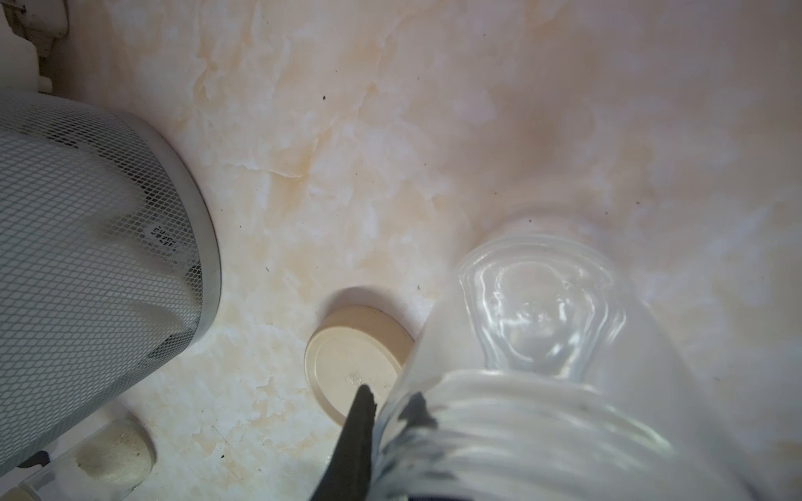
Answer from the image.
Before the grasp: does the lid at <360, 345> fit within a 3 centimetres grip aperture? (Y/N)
N
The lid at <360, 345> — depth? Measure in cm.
About 17.8 centimetres.
